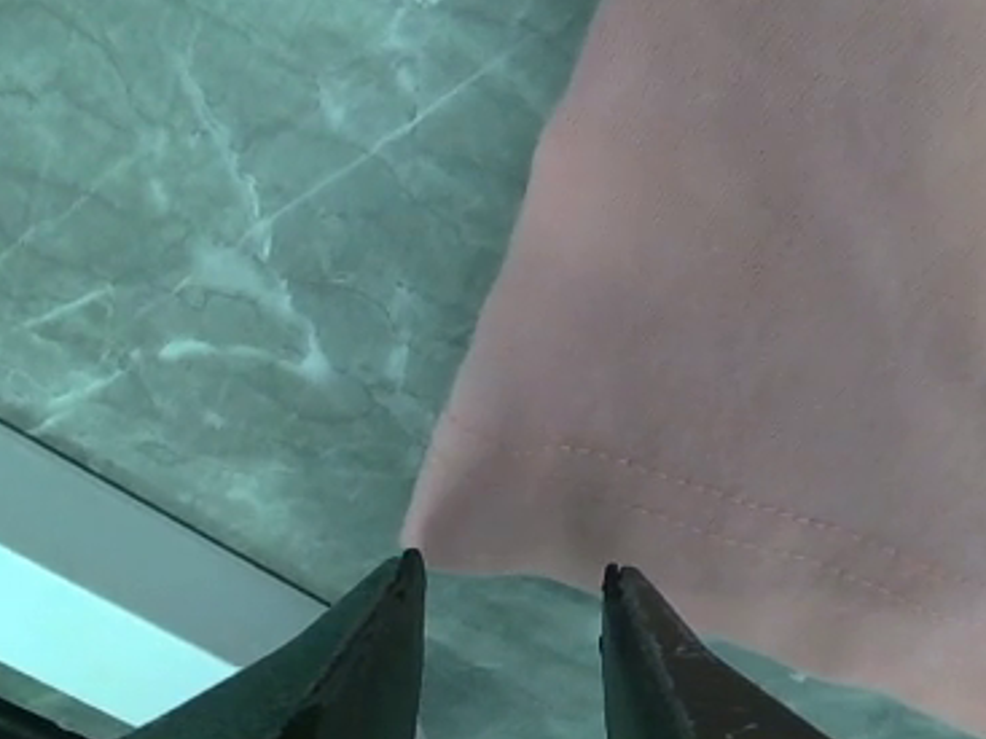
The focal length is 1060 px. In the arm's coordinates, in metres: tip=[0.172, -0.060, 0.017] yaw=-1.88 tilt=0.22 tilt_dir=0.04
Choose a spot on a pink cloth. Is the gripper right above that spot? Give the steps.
Pink cloth: at (952, 305)
Spot straight below the gripper: (520, 521)
Offset right in the image ≈ 0.054 m
Offset up in the image ≈ 0.042 m
Image right, in the arm's axes = (cos(yaw), sin(yaw)) = (cos(-1.88), sin(-1.88)) = (-0.304, -0.953)
Image up, in the arm's axes = (-sin(yaw), cos(yaw)) = (0.953, -0.304)
Move = offset right × image right + offset up × image up = 0.054 × (-0.304, -0.953) + 0.042 × (0.953, -0.304) = (0.024, -0.064) m
New position = tip + move = (0.172, -0.060) + (0.024, -0.064) = (0.196, -0.124) m
Distance to move = √(0.024² + (-0.064)²) = 0.068 m
Lined up (within 0.02 m)? 0.068 ≥ 0.02, so no
